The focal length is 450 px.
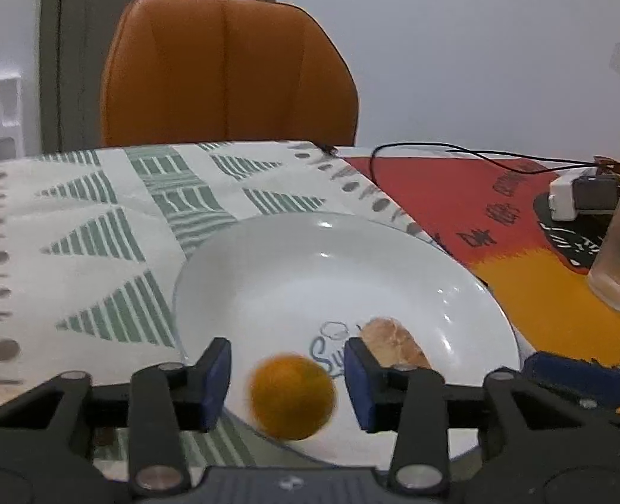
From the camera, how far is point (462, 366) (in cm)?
26.1

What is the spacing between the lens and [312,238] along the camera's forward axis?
318 millimetres

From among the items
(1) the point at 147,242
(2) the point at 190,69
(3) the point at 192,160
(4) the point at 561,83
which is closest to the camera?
(1) the point at 147,242

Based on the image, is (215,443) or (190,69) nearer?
(215,443)

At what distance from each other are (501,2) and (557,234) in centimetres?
57.7

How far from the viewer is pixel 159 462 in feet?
0.207

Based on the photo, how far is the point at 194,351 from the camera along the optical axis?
0.664ft

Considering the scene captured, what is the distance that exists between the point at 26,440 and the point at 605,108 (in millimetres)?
876

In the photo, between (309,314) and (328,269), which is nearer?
(309,314)

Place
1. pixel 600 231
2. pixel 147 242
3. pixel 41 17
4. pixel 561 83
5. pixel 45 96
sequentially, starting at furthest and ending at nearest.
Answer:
1. pixel 45 96
2. pixel 41 17
3. pixel 561 83
4. pixel 600 231
5. pixel 147 242

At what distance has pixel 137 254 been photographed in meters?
0.302

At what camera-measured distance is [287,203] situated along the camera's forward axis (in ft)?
1.327

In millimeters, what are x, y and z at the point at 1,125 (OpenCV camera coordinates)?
(-1093, -446, 1251)

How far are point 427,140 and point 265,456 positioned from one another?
98.7 centimetres

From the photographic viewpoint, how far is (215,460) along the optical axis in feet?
0.633

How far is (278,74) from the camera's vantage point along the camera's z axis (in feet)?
2.486

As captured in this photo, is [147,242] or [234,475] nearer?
[234,475]

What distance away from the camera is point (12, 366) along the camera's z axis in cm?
20.0

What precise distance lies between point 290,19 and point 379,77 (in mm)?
482

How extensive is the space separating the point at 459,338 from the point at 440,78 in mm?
876

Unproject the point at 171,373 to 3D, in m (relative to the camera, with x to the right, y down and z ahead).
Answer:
(-0.033, 0.029, 0.099)

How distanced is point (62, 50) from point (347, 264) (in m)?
1.468

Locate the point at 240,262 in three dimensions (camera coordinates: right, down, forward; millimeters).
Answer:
(-45, 7, 283)
